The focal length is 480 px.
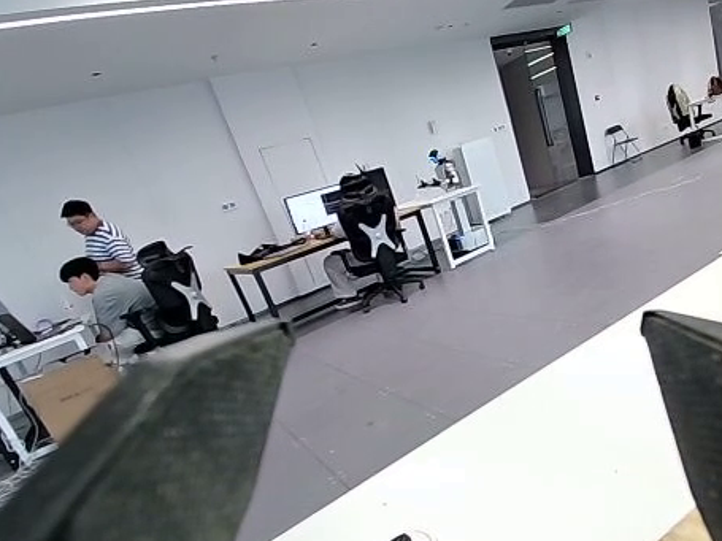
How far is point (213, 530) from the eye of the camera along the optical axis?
0.07 m

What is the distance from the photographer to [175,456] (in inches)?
2.57

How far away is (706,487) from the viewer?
0.07 meters

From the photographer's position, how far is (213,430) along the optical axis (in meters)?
0.07

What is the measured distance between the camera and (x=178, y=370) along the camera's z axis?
68 millimetres

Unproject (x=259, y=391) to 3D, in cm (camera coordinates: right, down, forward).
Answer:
(-1.8, 2.1, 8.6)

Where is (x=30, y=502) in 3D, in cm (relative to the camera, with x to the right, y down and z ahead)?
(-3.5, 2.5, 5.5)

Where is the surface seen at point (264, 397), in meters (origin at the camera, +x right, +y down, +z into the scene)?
(-0.017, 0.023, 0.087)

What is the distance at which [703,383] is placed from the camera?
0.222 ft

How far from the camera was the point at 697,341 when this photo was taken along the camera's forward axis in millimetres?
70

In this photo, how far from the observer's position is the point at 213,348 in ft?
0.25

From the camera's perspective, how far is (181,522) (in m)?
0.07
